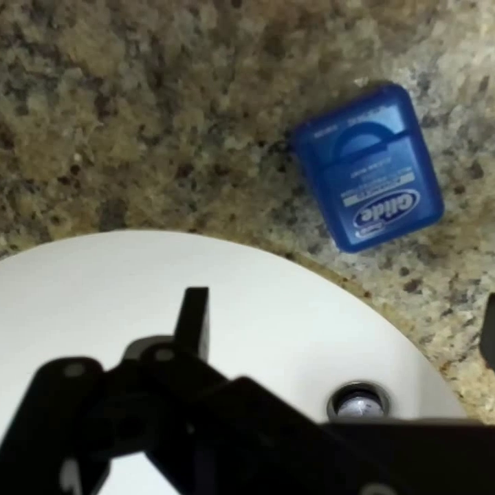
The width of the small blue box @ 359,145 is 3.9 cm.
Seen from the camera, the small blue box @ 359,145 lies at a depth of 16.6 cm.
